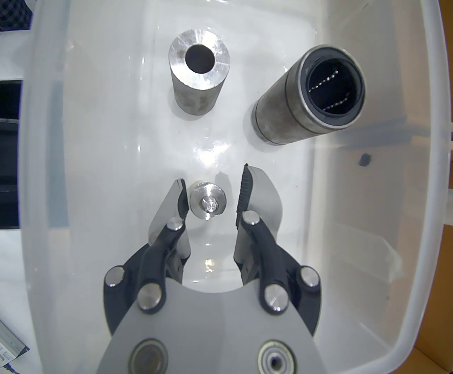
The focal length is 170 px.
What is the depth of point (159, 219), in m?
0.09
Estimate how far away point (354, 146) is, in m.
0.13
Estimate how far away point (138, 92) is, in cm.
14.3
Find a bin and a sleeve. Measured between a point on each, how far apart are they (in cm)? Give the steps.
Bin: pixel (53, 177), depth ≈ 13.6 cm
Sleeve: pixel (198, 78), depth ≈ 10.2 cm
Gap in the image plane ≈ 14.0 cm
Depth gap = 13.6 - 10.2 = 3.4 cm
Total distance = sqrt(gap in the image plane^2 + depth gap^2) = sqrt(14.0^2 + 3.4^2) = 14.4 cm
